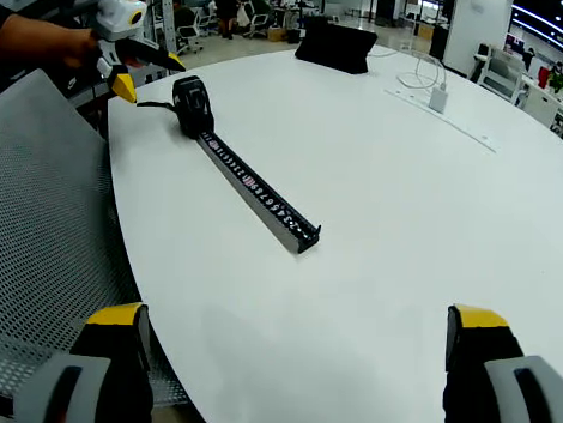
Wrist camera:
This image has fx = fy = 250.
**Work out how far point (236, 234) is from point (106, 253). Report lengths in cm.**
Best guess: 15.4 centimetres.

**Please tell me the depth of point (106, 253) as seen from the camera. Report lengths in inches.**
Roughly 9.1 inches.

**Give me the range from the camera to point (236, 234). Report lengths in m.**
Maybe 0.244 metres.

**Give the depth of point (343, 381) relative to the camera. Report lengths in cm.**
It's 15.2 centimetres away.

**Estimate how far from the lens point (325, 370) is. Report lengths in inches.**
About 6.2 inches.

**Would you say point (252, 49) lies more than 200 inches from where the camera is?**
No

